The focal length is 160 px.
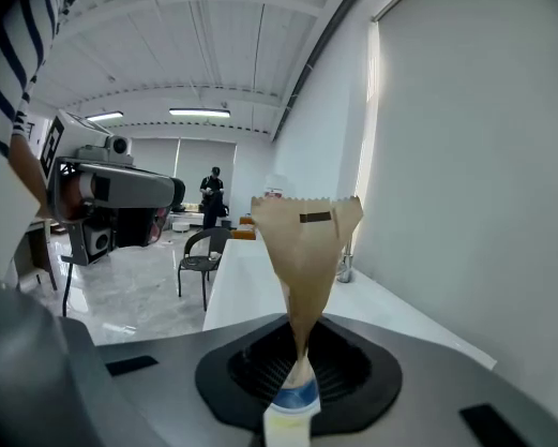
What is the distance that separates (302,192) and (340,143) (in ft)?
2.001

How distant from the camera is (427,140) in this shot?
413 mm

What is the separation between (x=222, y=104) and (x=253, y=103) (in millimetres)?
740

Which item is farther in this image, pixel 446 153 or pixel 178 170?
pixel 178 170

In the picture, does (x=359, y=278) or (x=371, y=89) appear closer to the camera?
(x=359, y=278)

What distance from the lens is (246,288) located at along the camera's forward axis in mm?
492

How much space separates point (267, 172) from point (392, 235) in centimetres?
435.1

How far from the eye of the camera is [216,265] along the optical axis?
4.946 feet

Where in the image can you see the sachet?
(305,246)

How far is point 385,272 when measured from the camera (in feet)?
1.880

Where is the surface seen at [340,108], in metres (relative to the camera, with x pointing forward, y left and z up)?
(0.834, -0.350, 0.713)

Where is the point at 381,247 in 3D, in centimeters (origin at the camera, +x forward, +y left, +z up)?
(61.5, -44.9, -10.2)

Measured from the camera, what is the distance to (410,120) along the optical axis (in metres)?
0.483

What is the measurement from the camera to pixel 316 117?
126.4cm

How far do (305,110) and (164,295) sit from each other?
8.328ft

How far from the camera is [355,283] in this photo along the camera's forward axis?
524 millimetres

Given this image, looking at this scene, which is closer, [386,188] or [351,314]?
[351,314]

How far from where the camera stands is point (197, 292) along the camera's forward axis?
1661 millimetres
